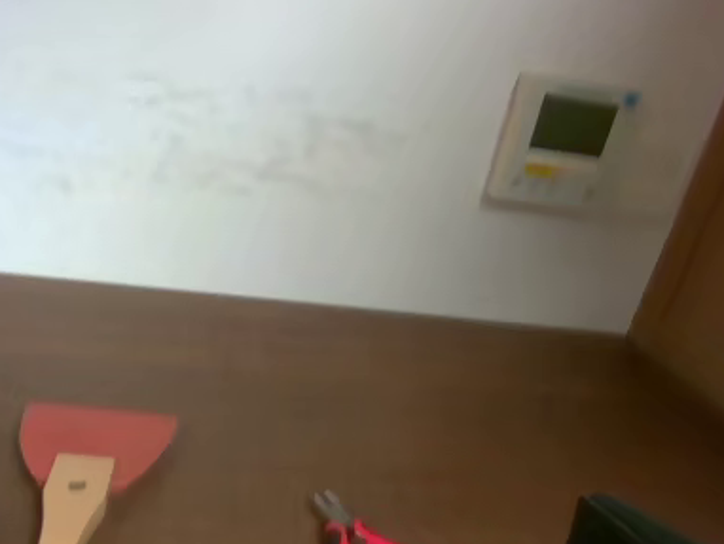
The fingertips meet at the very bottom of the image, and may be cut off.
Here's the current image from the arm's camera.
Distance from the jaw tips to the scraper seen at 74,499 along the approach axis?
18.6 cm.

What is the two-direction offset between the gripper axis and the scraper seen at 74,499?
10.9 cm left and 16.8 cm down.

